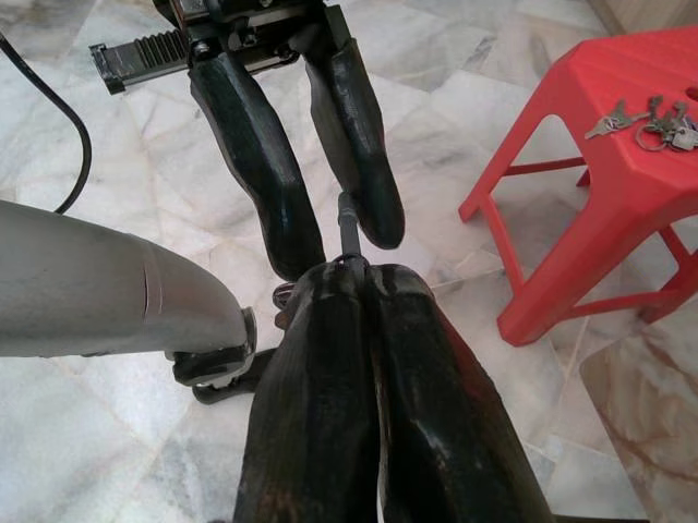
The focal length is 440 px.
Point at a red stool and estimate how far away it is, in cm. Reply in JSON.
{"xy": [644, 191], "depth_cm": 51.1}
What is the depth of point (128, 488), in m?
0.722
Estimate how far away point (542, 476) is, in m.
0.749
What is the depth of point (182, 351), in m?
0.414
